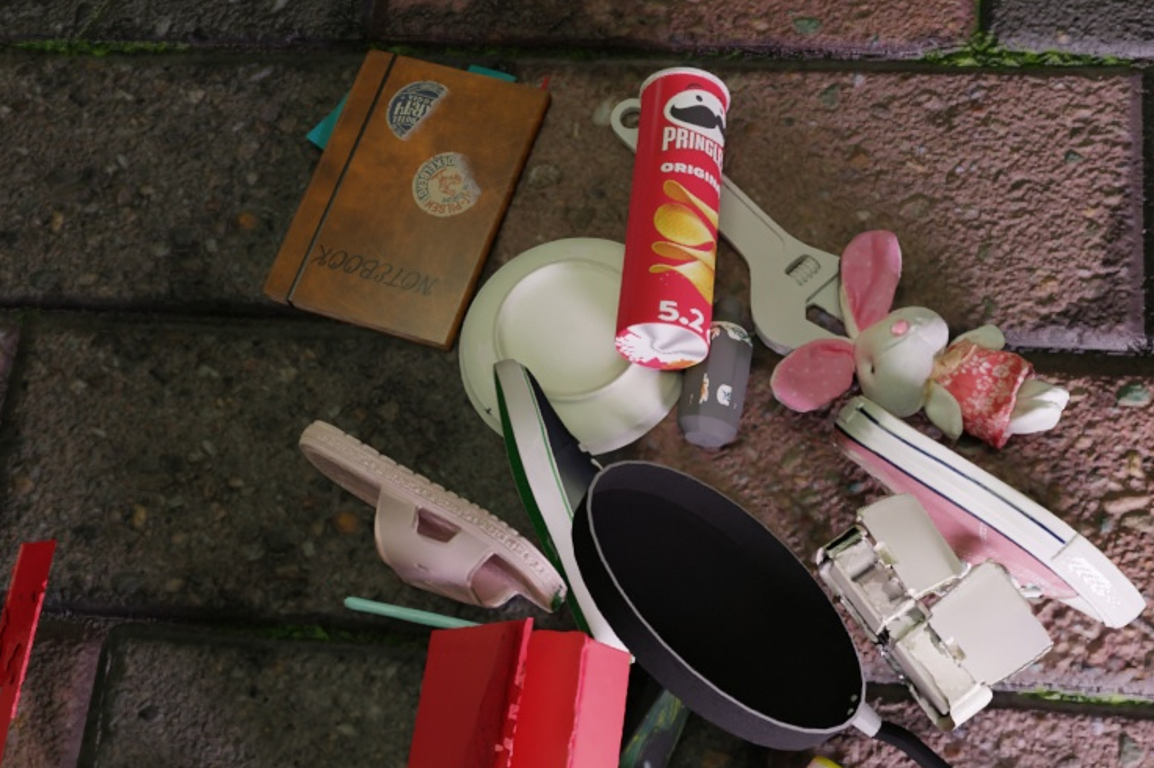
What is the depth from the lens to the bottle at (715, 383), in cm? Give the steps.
Opposite edges: (735, 297), (701, 448)
Physical size across the view ~ 11.4 cm
Size in pixels = sqrt((735 - 701)**2 + (448 - 297)**2) = 155 px
Focal length ~ 1440 px
Depth = focal length * physical size / size in pixels = 1440 * 11.4 / 155 = 105.9 cm
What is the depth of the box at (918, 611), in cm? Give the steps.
Opposite edges: (862, 508), (997, 683)
Physical size across the view ~ 14.0 cm
Size in pixels = sqrt((997 - 862)**2 + (683 - 508)**2) = 221 px
Depth = focal length * physical size / size in pixels = 1440 * 14.0 / 221 = 91.2 cm
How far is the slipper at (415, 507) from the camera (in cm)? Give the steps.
Opposite edges: (301, 450), (563, 595)
Physical size across the view ~ 21.3 cm
Size in pixels = sqrt((563 - 301)**2 + (595 - 450)**2) = 299 px
Depth = focal length * physical size / size in pixels = 1440 * 21.3 / 299 = 102.6 cm
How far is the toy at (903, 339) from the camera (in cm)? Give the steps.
Opposite edges: (839, 271), (1067, 403)
Physical size across the view ~ 18.7 cm
Size in pixels = sqrt((1067 - 839)**2 + (403 - 271)**2) = 263 px
Depth = focal length * physical size / size in pixels = 1440 * 18.7 / 263 = 102.4 cm
